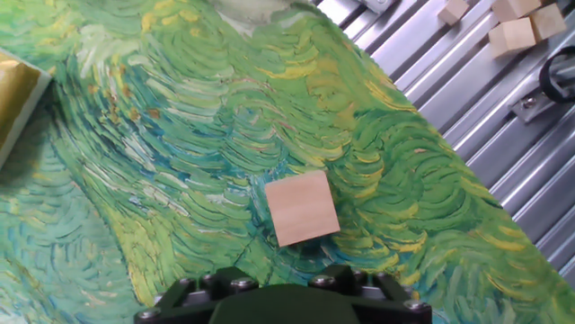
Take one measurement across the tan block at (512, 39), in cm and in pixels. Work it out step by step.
True span ≈ 3.3 cm
Edge pixels: (508, 21), (515, 52)
Span in the image = √((515 − 508)² + (52 − 21)²) = 32 px
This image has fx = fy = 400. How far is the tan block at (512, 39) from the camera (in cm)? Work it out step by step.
Depth = focal length × true span / span in the image = 400 × 3.3 / 32 = 41.2 cm
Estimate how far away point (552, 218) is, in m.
0.453
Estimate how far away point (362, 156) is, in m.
0.446
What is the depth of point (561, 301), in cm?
44.6
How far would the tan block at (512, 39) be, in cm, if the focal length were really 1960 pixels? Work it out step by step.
Depth = focal length × true span / span in the image = 1960 × 3.3 / 32 = 202.1 cm
